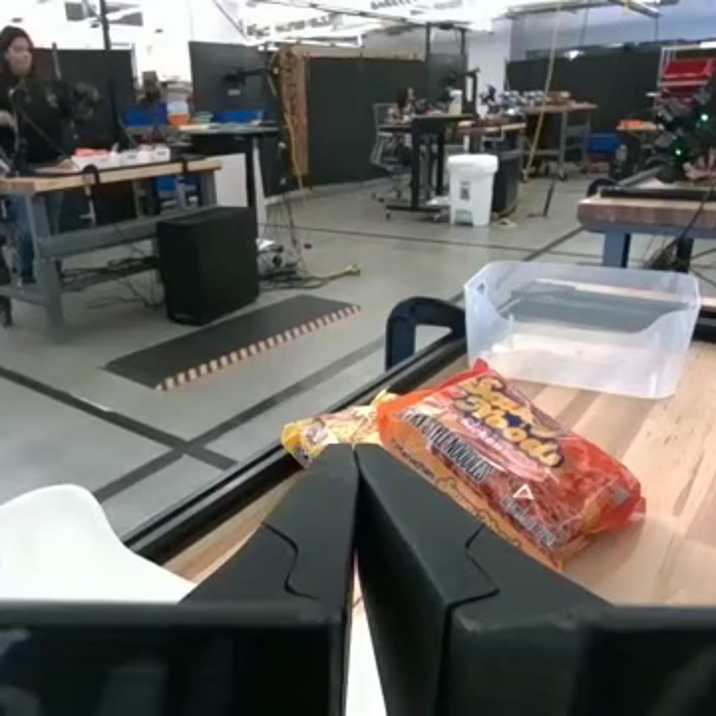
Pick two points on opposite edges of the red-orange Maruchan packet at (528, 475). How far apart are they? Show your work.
True size ≈ 13.2 cm
Edge pixels: (417, 393), (603, 530)
Size in pixels = √((603 - 417)² + (530 - 393)²) = 231 px
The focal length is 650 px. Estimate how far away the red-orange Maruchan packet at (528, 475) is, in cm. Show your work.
Distance = focal length × true size / size in pixels = 650 × 13.2 / 231 = 37.1 cm
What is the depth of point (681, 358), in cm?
54.3
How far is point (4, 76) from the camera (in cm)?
331.1
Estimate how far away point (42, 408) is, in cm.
277.2
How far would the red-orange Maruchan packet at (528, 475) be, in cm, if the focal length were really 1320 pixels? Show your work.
Distance = focal length × true size / size in pixels = 1320 × 13.2 / 231 = 75.4 cm
